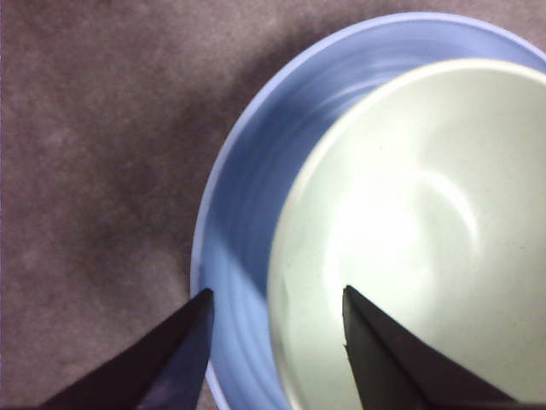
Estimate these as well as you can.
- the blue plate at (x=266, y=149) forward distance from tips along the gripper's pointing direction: 4 cm
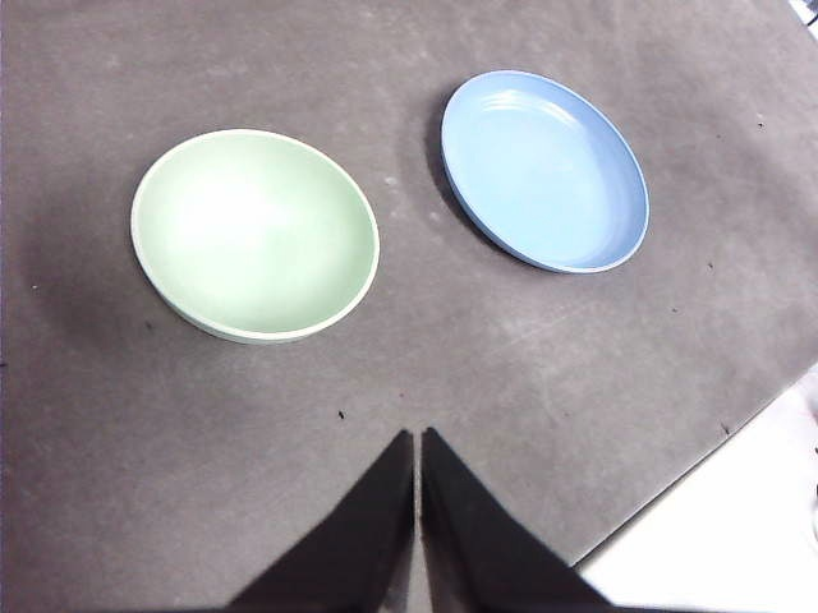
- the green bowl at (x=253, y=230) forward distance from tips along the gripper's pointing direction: 27 cm
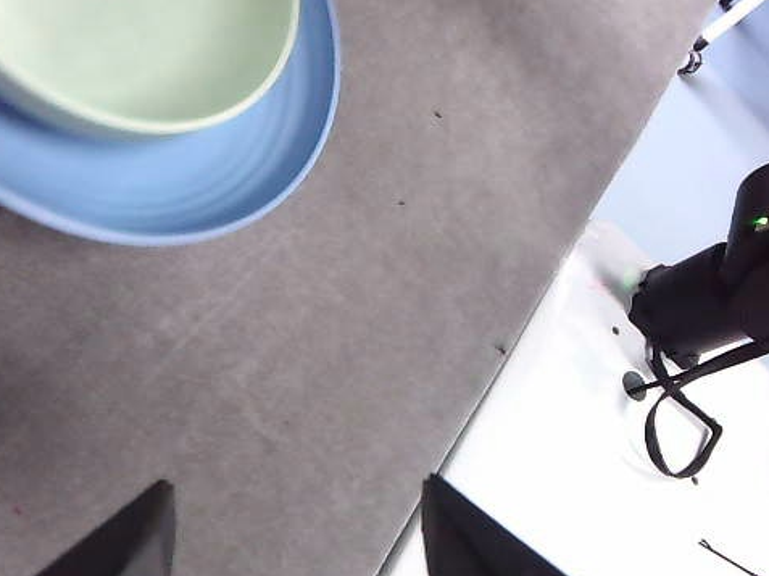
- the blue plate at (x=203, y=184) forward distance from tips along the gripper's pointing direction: 27 cm
